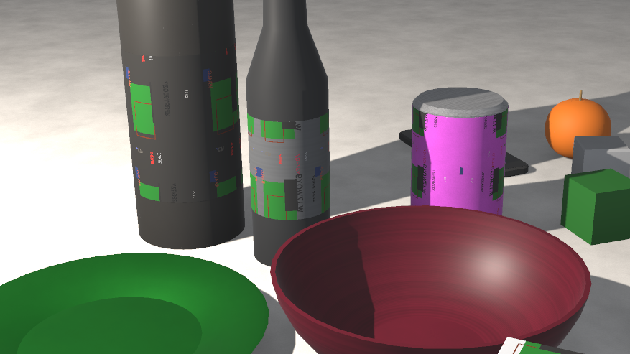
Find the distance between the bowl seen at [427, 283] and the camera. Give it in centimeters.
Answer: 60.8
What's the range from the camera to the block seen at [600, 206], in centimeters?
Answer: 68.6
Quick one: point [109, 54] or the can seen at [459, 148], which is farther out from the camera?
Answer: point [109, 54]
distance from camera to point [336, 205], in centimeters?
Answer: 78.3
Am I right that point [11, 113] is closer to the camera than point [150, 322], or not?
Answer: no
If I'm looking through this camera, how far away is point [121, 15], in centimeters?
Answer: 65.9
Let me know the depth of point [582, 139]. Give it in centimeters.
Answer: 81.1
